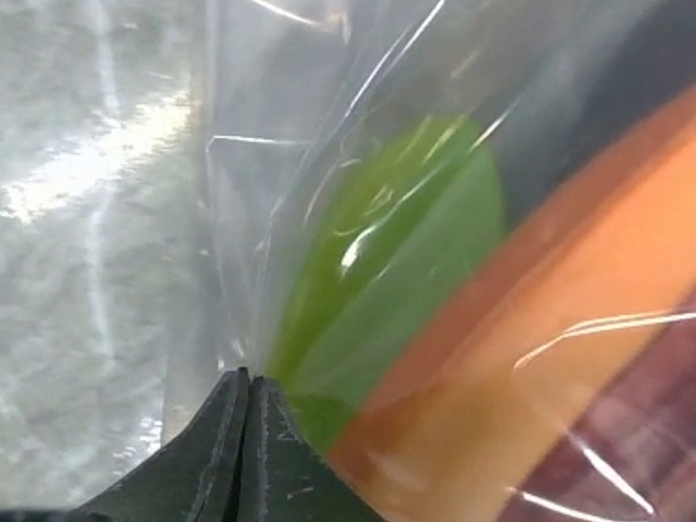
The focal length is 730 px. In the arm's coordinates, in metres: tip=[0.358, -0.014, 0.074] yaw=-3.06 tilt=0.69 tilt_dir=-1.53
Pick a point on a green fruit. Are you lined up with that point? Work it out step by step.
Green fruit: at (411, 224)
Going straight down, the gripper lands at: (256, 327)
Offset right in the image ≈ 0.042 m
Offset up in the image ≈ 0.030 m
Image right, in the arm's axes = (cos(yaw), sin(yaw)) = (cos(-3.06), sin(-3.06)) = (-0.997, -0.082)
Image up, in the arm's axes = (-sin(yaw), cos(yaw)) = (0.082, -0.997)
Move = offset right × image right + offset up × image up = 0.042 × (-0.997, -0.082) + 0.030 × (0.082, -0.997) = (-0.039, -0.033) m
New position = tip + move = (0.358, -0.014) + (-0.039, -0.033) = (0.319, -0.047) m
Distance to move = √((-0.039)² + (-0.033)²) = 0.051 m
Lined up (within 0.02 m)? 0.051 ≥ 0.02, so no
